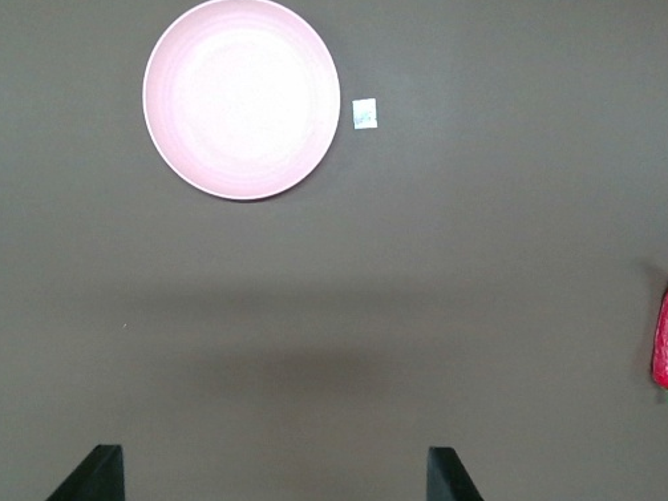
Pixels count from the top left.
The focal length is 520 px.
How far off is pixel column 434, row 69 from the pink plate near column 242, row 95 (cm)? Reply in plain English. A string stretched from the pink plate near column 242, row 95 to pixel column 434, row 69 would measure 20.3 centimeters.
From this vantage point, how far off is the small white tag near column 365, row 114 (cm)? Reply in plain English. Measured from the camera, the small white tag near column 365, row 114 is 54.8 centimeters away.
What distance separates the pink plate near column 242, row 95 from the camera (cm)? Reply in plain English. The camera depth at the pink plate near column 242, row 95 is 53.2 centimeters.
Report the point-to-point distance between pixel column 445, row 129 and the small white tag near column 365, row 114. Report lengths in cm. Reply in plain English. The direct distance between pixel column 445, row 129 and the small white tag near column 365, row 114 works out to 8.6 centimeters.
